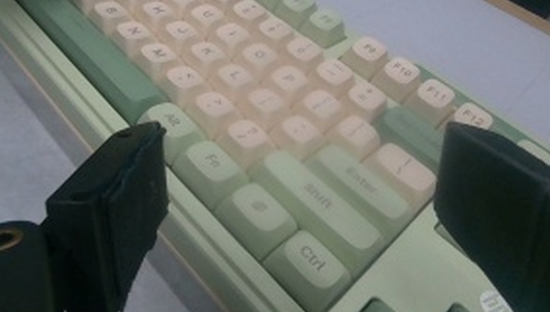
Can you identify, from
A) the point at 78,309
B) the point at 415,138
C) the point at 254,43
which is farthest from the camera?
the point at 254,43

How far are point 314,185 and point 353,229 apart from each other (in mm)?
20

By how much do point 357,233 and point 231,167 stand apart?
47 millimetres

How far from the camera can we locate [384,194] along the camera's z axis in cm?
14.9

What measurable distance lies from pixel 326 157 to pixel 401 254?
0.042 m

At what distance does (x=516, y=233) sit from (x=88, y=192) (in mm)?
74

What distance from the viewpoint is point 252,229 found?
5.15 inches

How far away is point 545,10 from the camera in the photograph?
140.4 cm

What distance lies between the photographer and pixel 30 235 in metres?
0.064

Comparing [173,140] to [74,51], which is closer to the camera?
[173,140]

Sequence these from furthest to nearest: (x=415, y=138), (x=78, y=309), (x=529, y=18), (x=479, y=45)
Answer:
1. (x=529, y=18)
2. (x=479, y=45)
3. (x=415, y=138)
4. (x=78, y=309)

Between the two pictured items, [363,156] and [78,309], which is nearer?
[78,309]

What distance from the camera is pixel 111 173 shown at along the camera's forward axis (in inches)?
2.77

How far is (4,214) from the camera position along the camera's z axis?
0.468 ft

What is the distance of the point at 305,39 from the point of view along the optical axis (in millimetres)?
198

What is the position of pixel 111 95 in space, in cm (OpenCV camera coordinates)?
(-6.4, -2.4, 16.1)

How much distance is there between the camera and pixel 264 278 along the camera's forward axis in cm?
12.7

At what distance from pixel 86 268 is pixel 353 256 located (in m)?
0.087

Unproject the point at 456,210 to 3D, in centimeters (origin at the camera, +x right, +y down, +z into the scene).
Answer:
(4.0, 1.2, 9.3)

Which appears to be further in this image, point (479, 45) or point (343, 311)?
point (479, 45)

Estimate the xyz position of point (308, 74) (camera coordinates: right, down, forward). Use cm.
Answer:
(1.5, -3.7, 18.9)

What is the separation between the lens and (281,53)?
19.3 centimetres

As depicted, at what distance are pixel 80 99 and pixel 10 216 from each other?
0.161 ft
